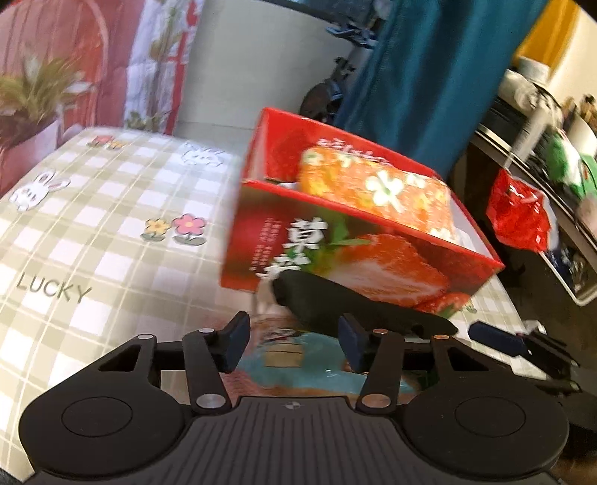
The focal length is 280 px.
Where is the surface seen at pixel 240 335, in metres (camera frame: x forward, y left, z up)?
(0.109, 0.024, -0.038)

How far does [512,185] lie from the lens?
15.12 inches

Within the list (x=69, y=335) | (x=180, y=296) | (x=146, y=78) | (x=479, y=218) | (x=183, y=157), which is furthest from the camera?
(x=479, y=218)

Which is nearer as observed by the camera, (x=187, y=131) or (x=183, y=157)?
(x=183, y=157)

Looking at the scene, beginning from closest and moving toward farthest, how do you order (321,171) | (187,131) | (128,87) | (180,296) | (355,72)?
(180,296) < (321,171) < (128,87) < (355,72) < (187,131)

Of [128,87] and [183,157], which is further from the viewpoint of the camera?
[128,87]

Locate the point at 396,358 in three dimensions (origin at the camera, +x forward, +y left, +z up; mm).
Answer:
(78, -31, -35)

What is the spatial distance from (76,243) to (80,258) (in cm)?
2.4

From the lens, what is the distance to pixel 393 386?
0.063 meters

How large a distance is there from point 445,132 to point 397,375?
57.4 cm

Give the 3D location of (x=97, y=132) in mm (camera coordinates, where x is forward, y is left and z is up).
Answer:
(409, 385, 216)

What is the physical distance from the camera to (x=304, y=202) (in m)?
0.209

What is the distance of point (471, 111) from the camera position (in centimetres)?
44.4

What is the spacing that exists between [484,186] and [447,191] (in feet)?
2.162

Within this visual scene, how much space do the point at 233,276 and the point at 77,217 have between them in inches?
8.40

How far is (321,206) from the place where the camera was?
8.33 inches

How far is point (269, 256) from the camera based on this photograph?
245mm

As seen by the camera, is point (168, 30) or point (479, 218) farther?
point (479, 218)

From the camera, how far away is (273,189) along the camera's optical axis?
7.92 inches

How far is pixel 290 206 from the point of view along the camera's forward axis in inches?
8.30

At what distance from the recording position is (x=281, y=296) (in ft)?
0.655

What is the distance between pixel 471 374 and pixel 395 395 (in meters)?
0.025

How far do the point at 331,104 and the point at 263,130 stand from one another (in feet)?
4.534
